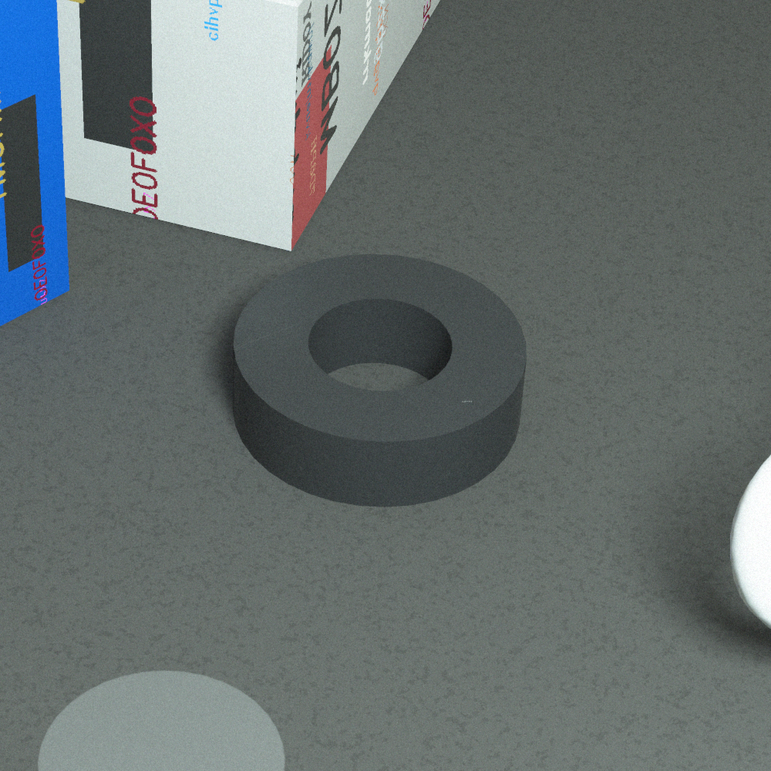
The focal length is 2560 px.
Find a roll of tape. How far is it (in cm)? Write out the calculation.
Position in the image: (373, 427)
Edge pixels: (233, 372), (523, 388)
Apparent size = sqrt((523 - 233)^2 + (388 - 372)^2) = 290 px
Actual size: about 6.3 cm
Depth = focal length * actual size / apparent size = 2560 * 6.3 / 290 = 55.6 cm
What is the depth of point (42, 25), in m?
0.55
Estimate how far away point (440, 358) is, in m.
0.58
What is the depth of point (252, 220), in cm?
61.9
